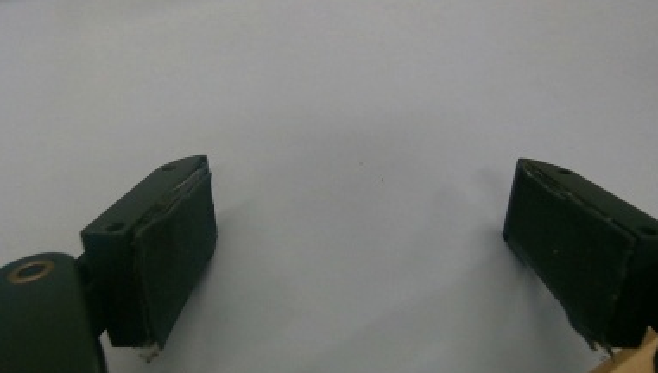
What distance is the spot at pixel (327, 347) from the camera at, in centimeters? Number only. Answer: 8.8
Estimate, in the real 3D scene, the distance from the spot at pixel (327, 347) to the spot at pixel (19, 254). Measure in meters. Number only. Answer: 0.086
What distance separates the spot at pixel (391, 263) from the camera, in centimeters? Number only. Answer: 9.9
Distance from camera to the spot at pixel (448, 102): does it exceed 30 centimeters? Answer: No
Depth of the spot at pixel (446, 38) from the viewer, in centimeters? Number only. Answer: 15.5
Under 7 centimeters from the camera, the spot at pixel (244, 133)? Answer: No
